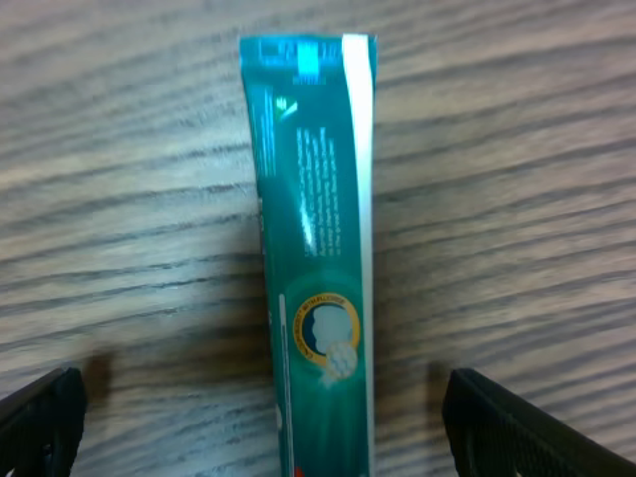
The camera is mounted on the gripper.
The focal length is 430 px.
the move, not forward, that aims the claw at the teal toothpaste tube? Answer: 1.2 centimetres right, 6.4 centimetres up.
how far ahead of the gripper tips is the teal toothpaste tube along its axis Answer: 3.7 centimetres.
